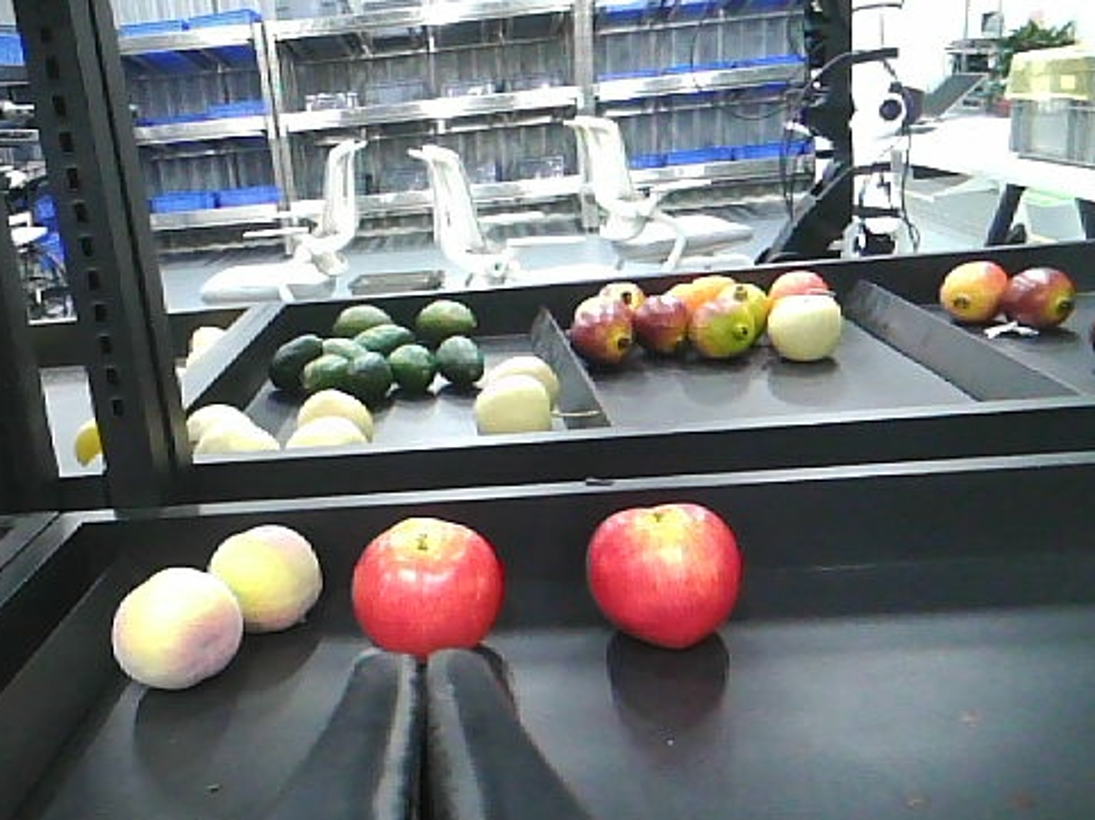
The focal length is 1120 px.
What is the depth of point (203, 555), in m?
0.86
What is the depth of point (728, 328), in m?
1.35
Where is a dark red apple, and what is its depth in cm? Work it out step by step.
Pixel: (1037, 298)
Opposite edges: (1025, 325), (1054, 269)
Apparent size = sqrt((1054 - 1025)**2 + (325 - 269)**2) = 63 px
Physical size ~ 7.2 cm
Depth = focal length * physical size / apparent size = 1120 * 7.2 / 63 = 128.0 cm
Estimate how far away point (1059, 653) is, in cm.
67.8
